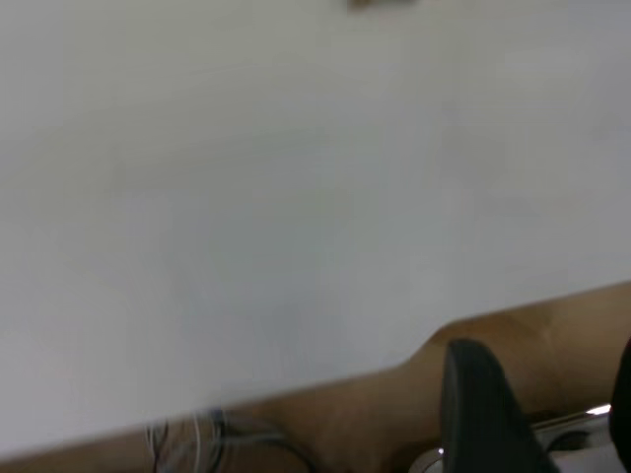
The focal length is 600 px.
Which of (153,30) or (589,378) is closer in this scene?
(589,378)

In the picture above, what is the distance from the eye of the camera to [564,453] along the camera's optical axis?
0.448 metres

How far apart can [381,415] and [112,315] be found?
0.736ft

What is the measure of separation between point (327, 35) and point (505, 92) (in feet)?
0.524

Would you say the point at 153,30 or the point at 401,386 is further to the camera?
the point at 153,30

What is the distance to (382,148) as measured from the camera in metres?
0.508

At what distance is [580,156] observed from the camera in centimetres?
50.4

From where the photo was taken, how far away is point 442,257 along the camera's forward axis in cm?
48.8

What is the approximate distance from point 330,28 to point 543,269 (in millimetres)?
273

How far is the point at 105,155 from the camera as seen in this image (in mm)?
508

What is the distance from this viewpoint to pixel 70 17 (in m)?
0.534

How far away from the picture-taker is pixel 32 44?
529mm

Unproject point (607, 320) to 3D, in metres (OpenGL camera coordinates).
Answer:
(0.223, -0.060, -0.477)

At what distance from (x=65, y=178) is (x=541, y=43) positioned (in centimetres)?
41.9

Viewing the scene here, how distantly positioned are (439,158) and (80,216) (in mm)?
300

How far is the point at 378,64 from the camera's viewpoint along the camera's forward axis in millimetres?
523

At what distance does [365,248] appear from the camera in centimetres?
49.1

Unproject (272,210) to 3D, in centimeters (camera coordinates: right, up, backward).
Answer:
(-4.1, 2.8, -49.8)

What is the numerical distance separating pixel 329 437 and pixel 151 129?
0.291 meters

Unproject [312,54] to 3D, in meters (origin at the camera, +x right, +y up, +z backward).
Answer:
(-0.009, 0.164, -0.525)
